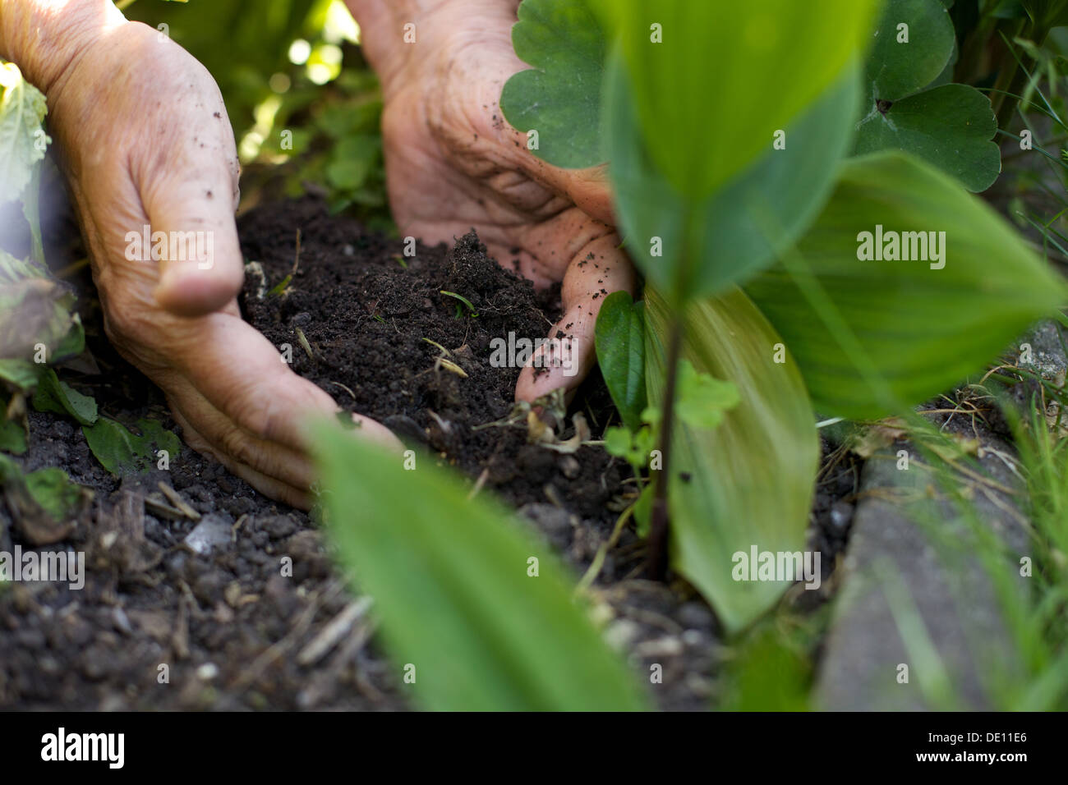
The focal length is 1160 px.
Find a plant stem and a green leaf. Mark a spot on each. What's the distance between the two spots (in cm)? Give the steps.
Plant stem: at (665, 475), depth ≈ 33.8 cm
Green leaf: at (735, 453), depth ≈ 35.9 cm
Gap across the image ≈ 2.5 cm
Depth gap = 35.9 - 33.8 = 2.1 cm
Distance = √(gap across the image² + depth gap²) = √(2.5² + 2.1²) = 3.3 cm
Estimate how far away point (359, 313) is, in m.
0.44
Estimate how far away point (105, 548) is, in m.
0.36
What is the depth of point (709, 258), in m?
0.30
